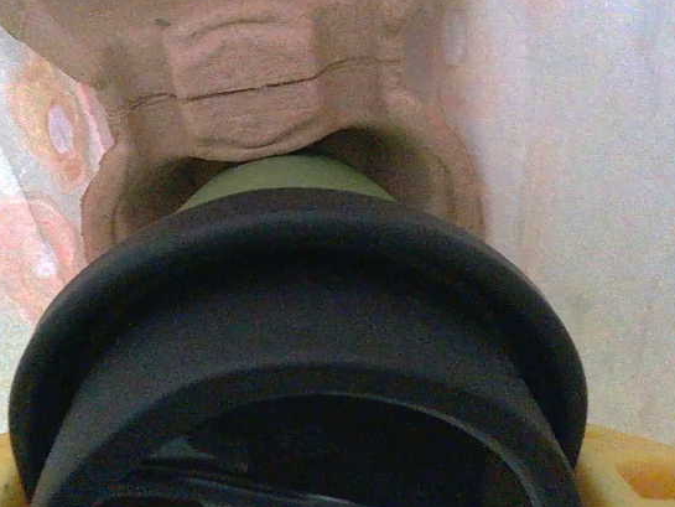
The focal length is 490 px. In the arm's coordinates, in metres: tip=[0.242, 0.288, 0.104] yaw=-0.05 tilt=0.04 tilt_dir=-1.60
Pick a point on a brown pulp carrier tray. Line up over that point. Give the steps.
Brown pulp carrier tray: at (252, 68)
Spot straight below the gripper: (291, 237)
Offset right in the image ≈ -0.010 m
Offset up in the image ≈ 0.061 m
Image right, in the arm's axes = (cos(yaw), sin(yaw)) = (cos(-0.05), sin(-0.05)) = (0.999, -0.050)
Image up, in the arm's axes = (-sin(yaw), cos(yaw)) = (0.050, 0.999)
Move = offset right * image right + offset up * image up = -0.010 * (0.999, -0.050) + 0.061 * (0.050, 0.999) = (-0.007, 0.061) m
New position = tip + move = (0.242, 0.288) + (-0.007, 0.061) = (0.235, 0.349) m
Distance to move = sqrt((-0.007)^2 + 0.061^2) = 0.061 m
Lined up before moving (within 0.02 m)? 0.061 >= 0.02, so no
